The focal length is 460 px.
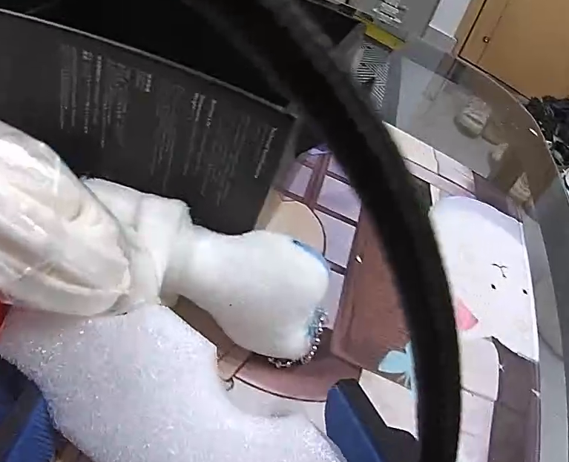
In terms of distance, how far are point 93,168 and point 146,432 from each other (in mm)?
96

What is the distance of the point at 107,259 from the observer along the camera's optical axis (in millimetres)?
92

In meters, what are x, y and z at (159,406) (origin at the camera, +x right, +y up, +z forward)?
(-0.027, -0.039, 0.093)

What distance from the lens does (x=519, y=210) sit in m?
0.287

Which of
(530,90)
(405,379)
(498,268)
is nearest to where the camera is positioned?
(405,379)

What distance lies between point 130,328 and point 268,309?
41mm

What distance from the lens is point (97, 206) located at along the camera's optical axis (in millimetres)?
93

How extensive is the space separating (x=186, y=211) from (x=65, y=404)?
0.064 metres

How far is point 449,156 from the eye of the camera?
0.312 meters

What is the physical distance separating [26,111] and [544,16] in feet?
8.222

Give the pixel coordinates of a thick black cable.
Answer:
[321,72]

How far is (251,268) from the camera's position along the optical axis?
126mm

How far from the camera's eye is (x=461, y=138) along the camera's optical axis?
348 mm

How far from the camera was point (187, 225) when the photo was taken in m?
0.128

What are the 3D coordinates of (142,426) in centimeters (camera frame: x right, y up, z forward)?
(-3.1, -4.4, 9.1)

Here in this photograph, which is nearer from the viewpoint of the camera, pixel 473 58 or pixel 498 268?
pixel 498 268

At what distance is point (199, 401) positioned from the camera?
0.094 metres

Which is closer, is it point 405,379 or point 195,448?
point 195,448
